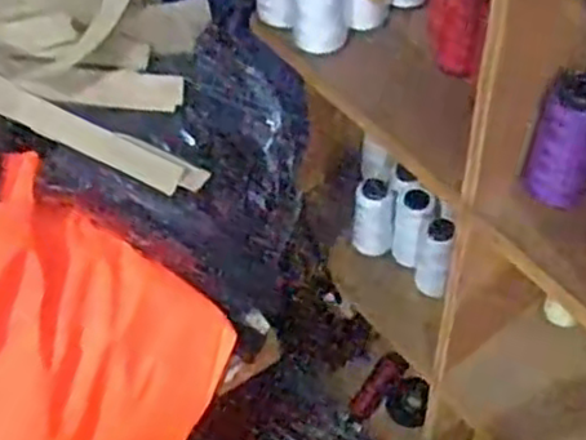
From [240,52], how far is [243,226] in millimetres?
181

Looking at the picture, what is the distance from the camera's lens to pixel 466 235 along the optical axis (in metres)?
0.736

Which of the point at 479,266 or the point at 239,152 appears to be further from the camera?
the point at 239,152

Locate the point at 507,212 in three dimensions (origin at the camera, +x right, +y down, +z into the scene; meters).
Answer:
(0.184, -0.007, 0.701)

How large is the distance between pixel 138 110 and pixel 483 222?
359mm

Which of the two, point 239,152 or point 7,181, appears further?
point 239,152

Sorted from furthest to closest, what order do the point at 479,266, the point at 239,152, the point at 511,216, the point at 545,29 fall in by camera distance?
the point at 239,152 → the point at 479,266 → the point at 511,216 → the point at 545,29

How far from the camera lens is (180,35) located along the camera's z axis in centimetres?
87.5

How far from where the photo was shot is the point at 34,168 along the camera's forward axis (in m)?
0.800

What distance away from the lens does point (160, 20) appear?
2.841 ft

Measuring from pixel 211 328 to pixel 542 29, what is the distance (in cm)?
46.6

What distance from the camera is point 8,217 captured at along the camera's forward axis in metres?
0.778

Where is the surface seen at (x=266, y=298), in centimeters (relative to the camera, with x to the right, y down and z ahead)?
(-2.9, 8.9, 93.8)

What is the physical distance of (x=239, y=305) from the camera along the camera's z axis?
0.923 metres

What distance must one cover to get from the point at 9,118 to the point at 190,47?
19.8 centimetres

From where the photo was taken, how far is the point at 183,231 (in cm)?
87.4

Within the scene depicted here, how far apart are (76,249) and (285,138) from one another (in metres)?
0.242

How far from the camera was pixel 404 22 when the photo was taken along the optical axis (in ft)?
2.784

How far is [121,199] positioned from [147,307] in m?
0.114

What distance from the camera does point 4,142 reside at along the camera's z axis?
78.2 centimetres

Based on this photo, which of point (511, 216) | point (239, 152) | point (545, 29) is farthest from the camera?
point (239, 152)

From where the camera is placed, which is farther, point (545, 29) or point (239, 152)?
point (239, 152)

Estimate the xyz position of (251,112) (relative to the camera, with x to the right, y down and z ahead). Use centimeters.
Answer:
(-4.2, -11.0, 88.2)
